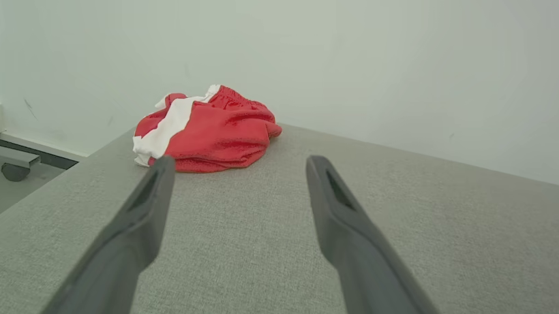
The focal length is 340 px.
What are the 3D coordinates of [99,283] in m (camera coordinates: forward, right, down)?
(0.063, -0.035, 0.025)

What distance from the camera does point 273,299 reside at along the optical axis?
0.827 ft

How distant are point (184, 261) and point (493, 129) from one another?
2.148 feet

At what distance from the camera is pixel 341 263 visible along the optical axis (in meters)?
0.084

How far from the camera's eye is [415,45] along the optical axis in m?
0.641

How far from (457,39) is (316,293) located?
0.565m

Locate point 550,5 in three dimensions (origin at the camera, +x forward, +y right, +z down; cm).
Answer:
(58.4, 45.5, -25.5)

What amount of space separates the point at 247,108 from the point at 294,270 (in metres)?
0.226

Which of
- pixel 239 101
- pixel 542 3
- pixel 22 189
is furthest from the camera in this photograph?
pixel 22 189

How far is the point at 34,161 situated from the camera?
0.883 m

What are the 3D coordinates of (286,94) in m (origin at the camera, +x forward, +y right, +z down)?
(0.718, 0.013, -0.136)

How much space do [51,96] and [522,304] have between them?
40.05 inches

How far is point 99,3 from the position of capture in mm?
694

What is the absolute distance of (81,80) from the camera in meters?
0.786

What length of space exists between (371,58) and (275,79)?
194mm

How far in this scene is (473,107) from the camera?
2.209 feet

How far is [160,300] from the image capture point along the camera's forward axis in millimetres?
235

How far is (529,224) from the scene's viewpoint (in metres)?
0.393

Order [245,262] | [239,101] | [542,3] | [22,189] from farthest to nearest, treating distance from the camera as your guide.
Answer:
[22,189] > [542,3] > [239,101] > [245,262]

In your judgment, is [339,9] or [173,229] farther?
[339,9]

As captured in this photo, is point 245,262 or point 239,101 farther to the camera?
point 239,101

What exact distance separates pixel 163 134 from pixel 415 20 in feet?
1.669

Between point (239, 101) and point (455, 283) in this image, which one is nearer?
point (455, 283)
